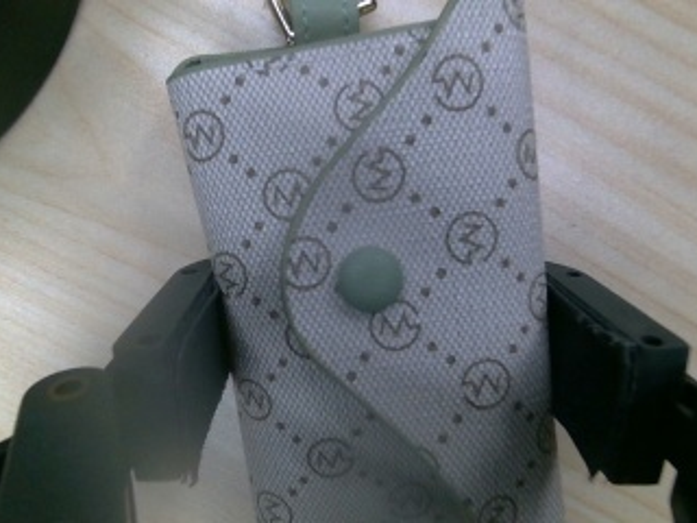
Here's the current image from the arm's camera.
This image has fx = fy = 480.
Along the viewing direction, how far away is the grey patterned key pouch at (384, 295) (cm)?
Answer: 6.6 cm
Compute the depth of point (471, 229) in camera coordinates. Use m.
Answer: 0.067 m
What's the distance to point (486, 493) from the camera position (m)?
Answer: 0.075 m
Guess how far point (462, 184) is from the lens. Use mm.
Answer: 66 mm
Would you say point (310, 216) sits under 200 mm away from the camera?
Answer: yes
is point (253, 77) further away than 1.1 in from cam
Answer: yes
